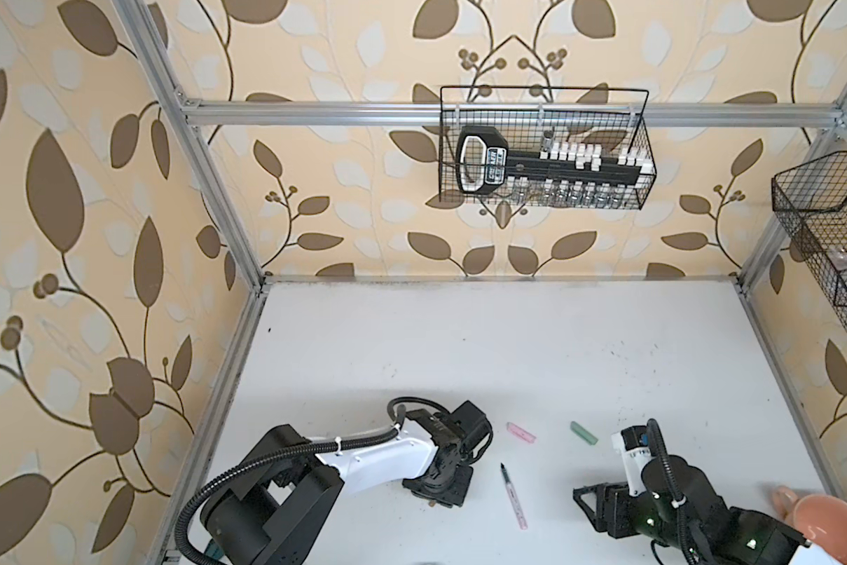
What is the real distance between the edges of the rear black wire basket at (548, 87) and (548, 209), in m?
0.228
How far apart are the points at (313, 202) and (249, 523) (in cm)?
78.8
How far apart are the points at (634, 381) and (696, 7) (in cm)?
65.9
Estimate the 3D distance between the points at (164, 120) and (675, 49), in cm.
89.6
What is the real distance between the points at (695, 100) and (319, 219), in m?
0.780
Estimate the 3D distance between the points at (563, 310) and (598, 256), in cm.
15.2
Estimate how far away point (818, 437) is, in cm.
101.6
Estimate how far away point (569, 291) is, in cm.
120.7
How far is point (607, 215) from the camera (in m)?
1.131
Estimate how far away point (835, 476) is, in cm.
96.4
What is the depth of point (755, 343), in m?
1.104
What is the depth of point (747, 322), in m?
1.146
